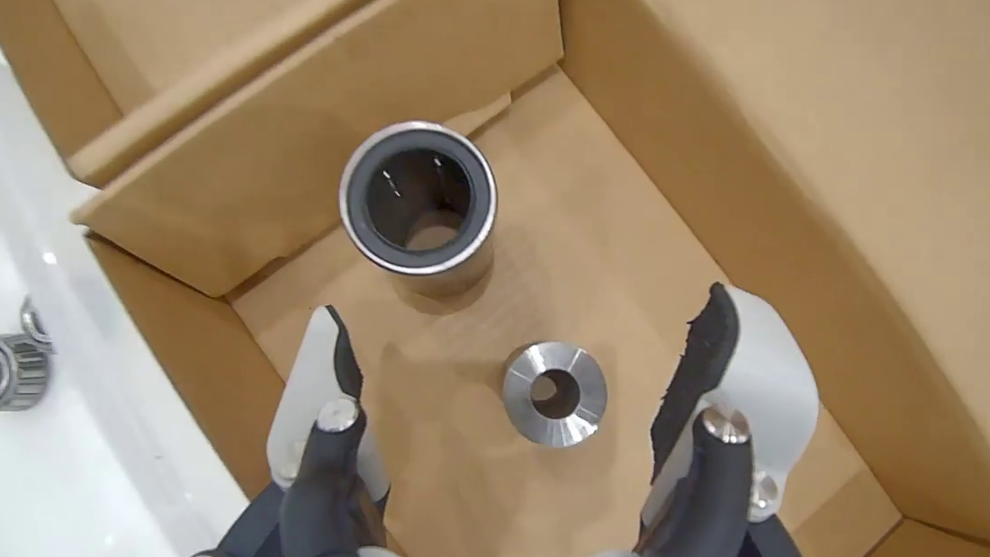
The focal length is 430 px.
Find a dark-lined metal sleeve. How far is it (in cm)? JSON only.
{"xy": [419, 202], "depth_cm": 18.1}
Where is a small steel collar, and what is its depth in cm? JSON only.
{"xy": [553, 397], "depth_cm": 16.3}
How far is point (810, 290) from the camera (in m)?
0.171
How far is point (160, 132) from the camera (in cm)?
14.3
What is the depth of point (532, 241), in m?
0.211
